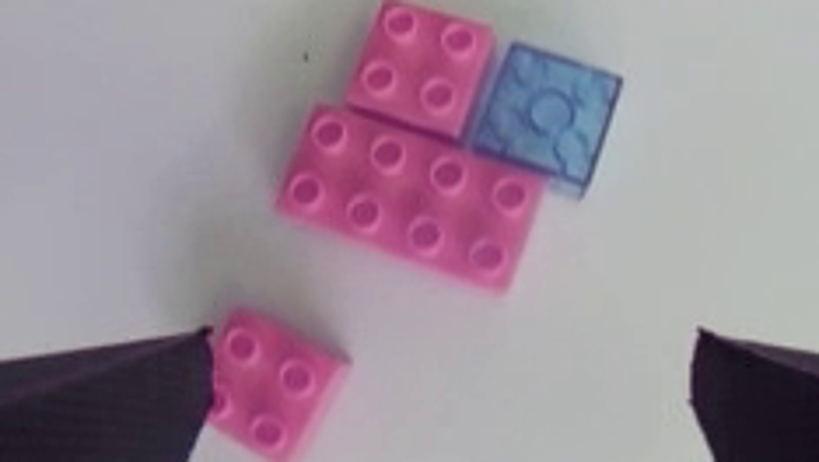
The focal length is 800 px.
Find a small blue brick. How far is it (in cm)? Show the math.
Position in the image: (551, 99)
Edge pixels: (488, 94), (603, 136)
Size in pixels = sqrt((603 - 488)**2 + (136 - 94)**2) = 122 px
Physical size ~ 3.1 cm
Distance = focal length * physical size / size in pixels = 800 * 3.1 / 122 = 20.3 cm
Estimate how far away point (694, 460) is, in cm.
19.6
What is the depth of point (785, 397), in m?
0.087
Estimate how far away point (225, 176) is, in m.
0.221
